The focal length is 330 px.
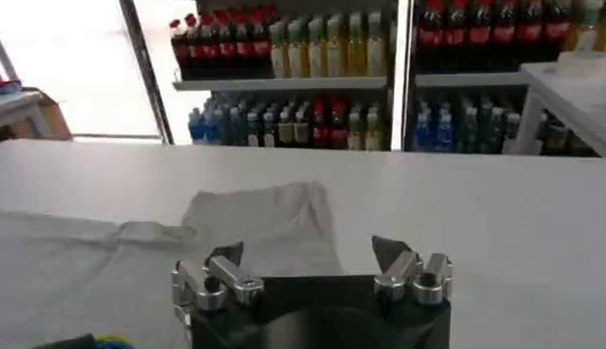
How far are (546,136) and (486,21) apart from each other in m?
0.469

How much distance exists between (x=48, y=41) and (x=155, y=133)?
3.068 feet

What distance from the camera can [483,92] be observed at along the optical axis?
1265 mm

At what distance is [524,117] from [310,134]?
736mm

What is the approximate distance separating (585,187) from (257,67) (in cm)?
115.2

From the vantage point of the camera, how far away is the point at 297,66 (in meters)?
1.250

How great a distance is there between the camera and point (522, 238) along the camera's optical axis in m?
0.334

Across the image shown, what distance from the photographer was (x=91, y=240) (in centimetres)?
38.9

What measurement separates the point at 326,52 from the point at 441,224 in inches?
38.42

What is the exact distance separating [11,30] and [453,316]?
3188 millimetres

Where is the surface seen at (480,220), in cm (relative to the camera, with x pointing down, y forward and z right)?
(5.1, 36.2, 19.6)

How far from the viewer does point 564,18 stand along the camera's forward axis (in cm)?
98.1

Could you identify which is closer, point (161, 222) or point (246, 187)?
point (161, 222)

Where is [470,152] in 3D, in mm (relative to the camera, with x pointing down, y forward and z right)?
(-81, 1202, 613)

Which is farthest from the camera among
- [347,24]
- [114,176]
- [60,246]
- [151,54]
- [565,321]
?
[151,54]

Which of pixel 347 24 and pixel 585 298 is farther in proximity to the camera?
pixel 347 24

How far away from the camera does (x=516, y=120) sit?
112.1 centimetres

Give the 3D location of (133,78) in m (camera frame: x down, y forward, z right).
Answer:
(-0.653, 2.235, -1.161)

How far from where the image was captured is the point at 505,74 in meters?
1.042

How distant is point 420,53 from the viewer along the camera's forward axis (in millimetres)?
1116

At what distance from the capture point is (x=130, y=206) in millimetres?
446

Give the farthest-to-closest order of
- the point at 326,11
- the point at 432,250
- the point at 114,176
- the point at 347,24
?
the point at 326,11, the point at 347,24, the point at 114,176, the point at 432,250

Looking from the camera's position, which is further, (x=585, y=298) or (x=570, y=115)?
(x=570, y=115)
